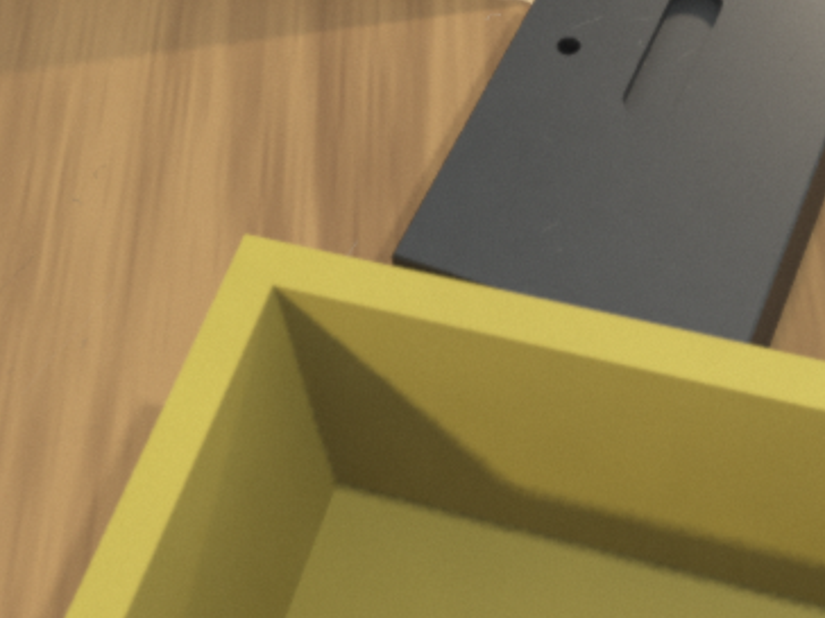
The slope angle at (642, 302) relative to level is 0°.
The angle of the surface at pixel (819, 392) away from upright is 90°.
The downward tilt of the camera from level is 58°.
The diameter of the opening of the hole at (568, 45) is 0.5 cm.
